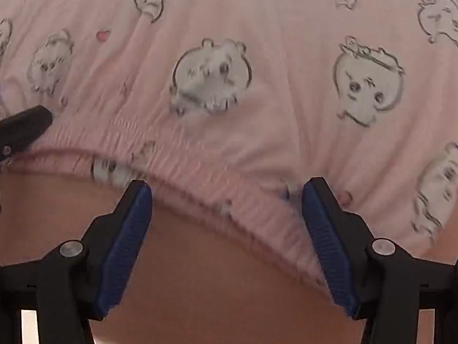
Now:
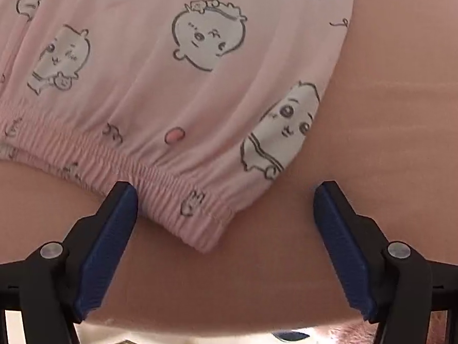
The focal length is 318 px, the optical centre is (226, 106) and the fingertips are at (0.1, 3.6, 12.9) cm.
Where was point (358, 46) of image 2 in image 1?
out of view
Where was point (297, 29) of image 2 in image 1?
[447, 86]
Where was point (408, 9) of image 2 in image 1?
out of view
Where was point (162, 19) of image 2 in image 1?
[320, 49]
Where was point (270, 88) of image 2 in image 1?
[427, 149]
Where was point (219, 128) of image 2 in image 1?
[380, 188]
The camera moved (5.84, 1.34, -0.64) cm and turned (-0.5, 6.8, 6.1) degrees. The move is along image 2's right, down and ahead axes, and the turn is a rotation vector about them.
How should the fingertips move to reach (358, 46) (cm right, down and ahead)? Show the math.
In image 1: out of view, so can't triangulate
Depth by eye ≈ 14.3 cm
Right of the camera ≈ 6.4 cm
Down from the camera ≈ -2.9 cm
From the fingertips = (right, down, depth) - fingertips = (6.4, -2.9, 14.3) - (0.1, 3.6, 12.9) = (6.3, -6.5, 1.4) cm
Would closing now pinch that exact spot? no
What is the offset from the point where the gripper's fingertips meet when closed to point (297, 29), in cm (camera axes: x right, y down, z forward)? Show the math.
In image 1: (447, 86)
Lens distortion: too large to triangulate
Depth by eye ≈ 14.9 cm
Right of the camera ≈ 3.4 cm
Down from the camera ≈ -3.8 cm
From the fingertips = (right, down, depth) - fingertips = (3.4, -3.8, 14.9) - (0.1, 3.6, 12.9) = (3.3, -7.4, 2.0) cm
Would closing now pinch that exact spot? no
